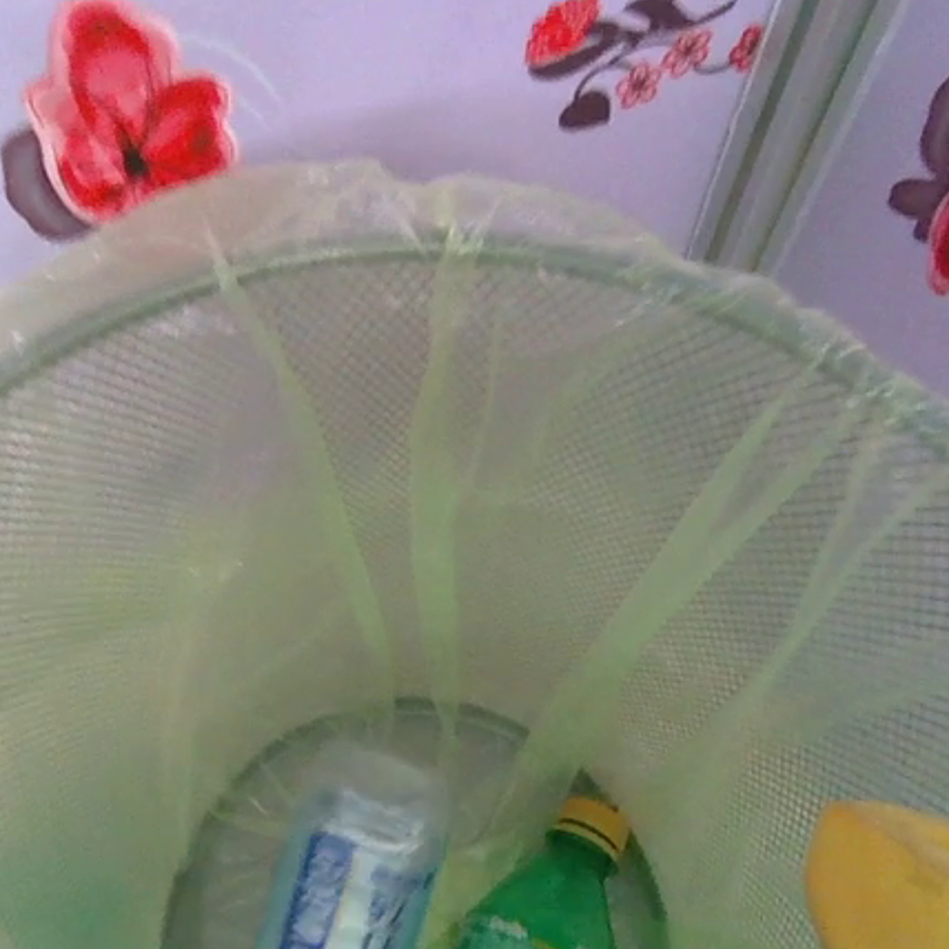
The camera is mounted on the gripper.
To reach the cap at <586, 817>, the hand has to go right.
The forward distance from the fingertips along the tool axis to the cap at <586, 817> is 210 mm.
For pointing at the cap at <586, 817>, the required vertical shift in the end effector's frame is down.
